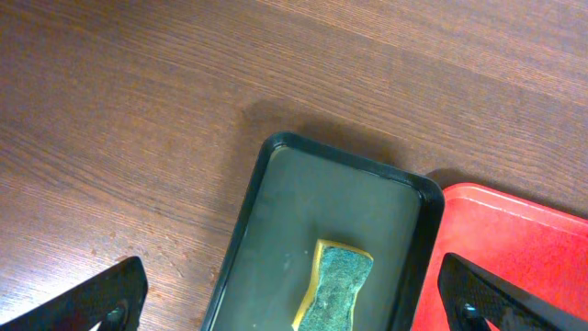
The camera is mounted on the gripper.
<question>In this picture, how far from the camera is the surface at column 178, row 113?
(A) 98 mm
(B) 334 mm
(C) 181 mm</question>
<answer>B</answer>
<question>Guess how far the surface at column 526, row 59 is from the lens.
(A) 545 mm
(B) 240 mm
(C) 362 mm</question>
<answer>C</answer>
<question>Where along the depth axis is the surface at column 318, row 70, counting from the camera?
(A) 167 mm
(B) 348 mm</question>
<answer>B</answer>
